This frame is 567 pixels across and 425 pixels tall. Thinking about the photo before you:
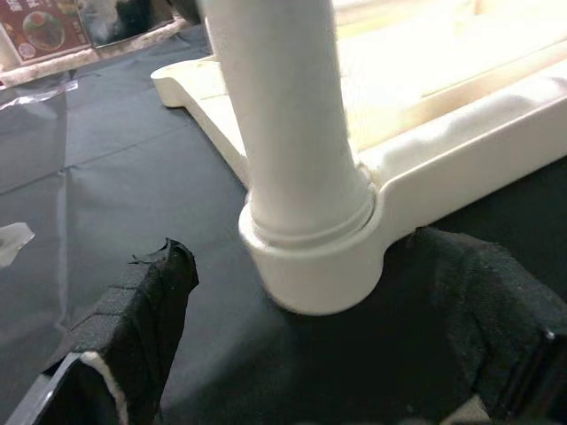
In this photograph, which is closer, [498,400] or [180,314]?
[498,400]

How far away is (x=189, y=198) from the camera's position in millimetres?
238

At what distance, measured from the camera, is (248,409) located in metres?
0.125

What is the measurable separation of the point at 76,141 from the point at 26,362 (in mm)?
277

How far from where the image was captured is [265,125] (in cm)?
10.5

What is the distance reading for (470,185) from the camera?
147mm

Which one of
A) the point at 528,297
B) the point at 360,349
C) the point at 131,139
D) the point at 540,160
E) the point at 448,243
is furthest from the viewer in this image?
the point at 131,139

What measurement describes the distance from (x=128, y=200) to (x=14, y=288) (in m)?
0.084

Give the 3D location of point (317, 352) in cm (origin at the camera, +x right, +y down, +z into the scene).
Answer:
(1.1, 5.3, 13.6)

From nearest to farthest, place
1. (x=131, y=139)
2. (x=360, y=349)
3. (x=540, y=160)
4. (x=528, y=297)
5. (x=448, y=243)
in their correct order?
1. (x=528, y=297)
2. (x=448, y=243)
3. (x=360, y=349)
4. (x=540, y=160)
5. (x=131, y=139)

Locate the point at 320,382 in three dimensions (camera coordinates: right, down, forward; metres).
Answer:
(0.012, 0.062, 0.130)

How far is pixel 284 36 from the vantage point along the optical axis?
9.1cm

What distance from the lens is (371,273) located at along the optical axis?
0.466ft

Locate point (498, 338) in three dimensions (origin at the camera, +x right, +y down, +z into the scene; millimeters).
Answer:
(41, 25, 71)

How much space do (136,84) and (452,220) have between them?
48.7cm

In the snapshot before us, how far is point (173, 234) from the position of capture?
0.693ft

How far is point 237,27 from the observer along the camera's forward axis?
9.1 centimetres

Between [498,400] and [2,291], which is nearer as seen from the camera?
[498,400]

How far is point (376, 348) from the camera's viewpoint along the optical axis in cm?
13.5

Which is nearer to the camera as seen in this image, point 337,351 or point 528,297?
point 528,297

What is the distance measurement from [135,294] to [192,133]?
10.85 inches

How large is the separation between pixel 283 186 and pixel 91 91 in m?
0.532

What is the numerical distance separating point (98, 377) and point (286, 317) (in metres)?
0.096
